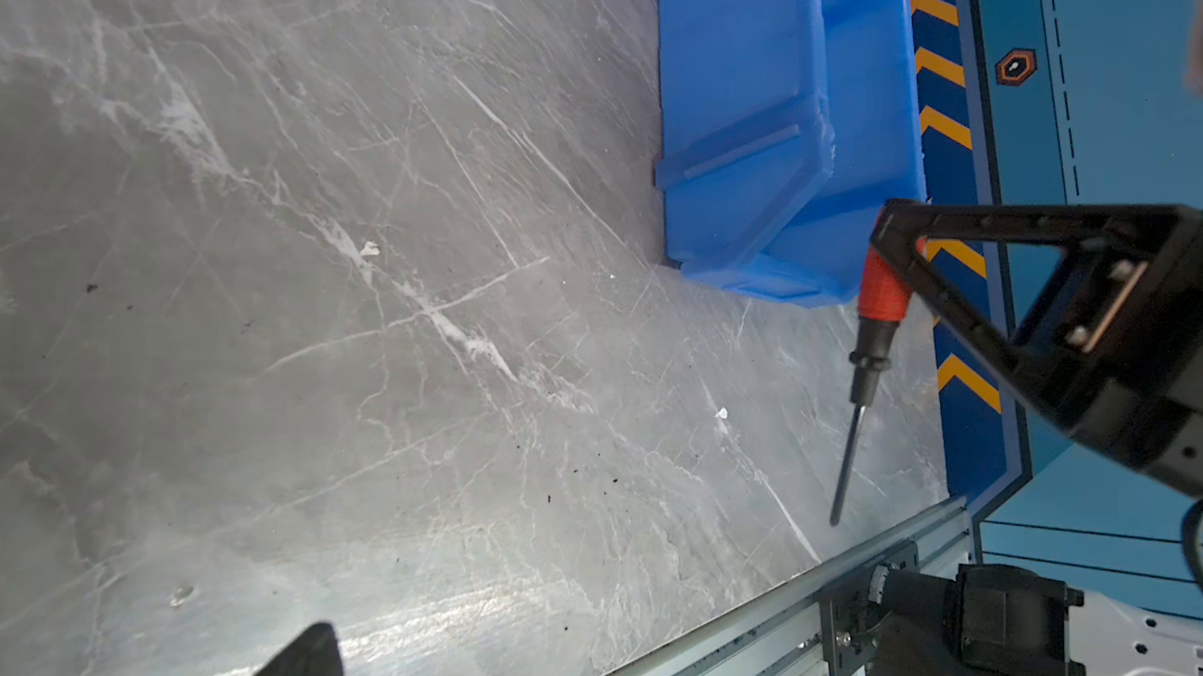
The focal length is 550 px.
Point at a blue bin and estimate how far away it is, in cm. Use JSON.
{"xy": [765, 79], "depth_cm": 29.8}
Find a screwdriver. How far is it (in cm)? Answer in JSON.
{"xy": [878, 292], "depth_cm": 20.7}
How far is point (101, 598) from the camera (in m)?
0.163
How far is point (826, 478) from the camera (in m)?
0.475
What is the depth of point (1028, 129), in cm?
69.6
